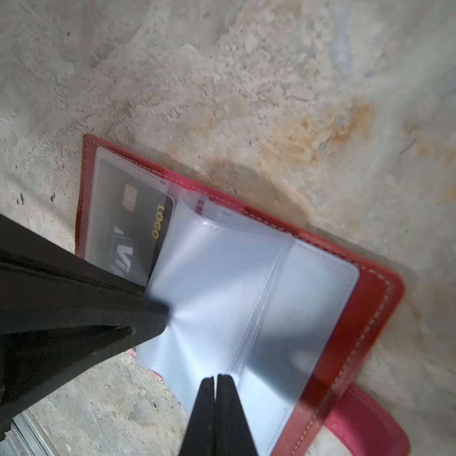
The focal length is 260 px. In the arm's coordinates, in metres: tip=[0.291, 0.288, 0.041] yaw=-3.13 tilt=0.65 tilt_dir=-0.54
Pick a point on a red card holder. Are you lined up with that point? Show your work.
Red card holder: pixel (364, 426)
Going straight down, the gripper lands at: (241, 361)
Offset right in the picture ≈ 0.049 m
Offset up in the picture ≈ -0.009 m
Picture right, in the arm's axes = (cos(yaw), sin(yaw)) = (cos(-3.13), sin(-3.13)) = (-1.000, -0.012)
Picture up, in the arm's axes = (-sin(yaw), cos(yaw)) = (0.012, -1.000)
Move = offset right · picture right + offset up · picture up = 0.049 · (-1.000, -0.012) + (-0.009) · (0.012, -1.000) = (-0.049, 0.008) m
Goal = tip + move = (0.291, 0.288) + (-0.049, 0.008) = (0.242, 0.296) m
Length of the move = √((-0.049)² + 0.008²) = 0.050 m
Lined up (within 0.02 m)? 0.050 ≥ 0.02, so no
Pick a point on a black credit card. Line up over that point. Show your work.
Black credit card: pixel (131, 203)
Going straight down, the gripper lands at: (241, 361)
Offset right in the picture ≈ -0.067 m
Offset up in the picture ≈ 0.065 m
Picture right, in the arm's axes = (cos(yaw), sin(yaw)) = (cos(-3.13), sin(-3.13)) = (-1.000, -0.012)
Picture up, in the arm's axes = (-sin(yaw), cos(yaw)) = (0.012, -1.000)
Move = offset right · picture right + offset up · picture up = -0.067 · (-1.000, -0.012) + 0.065 · (0.012, -1.000) = (0.068, -0.064) m
Goal = tip + move = (0.291, 0.288) + (0.068, -0.064) = (0.359, 0.224) m
Length of the move = √(0.068² + (-0.064)²) = 0.093 m
Lined up before moving (within 0.02 m)? 0.093 ≥ 0.02, so no
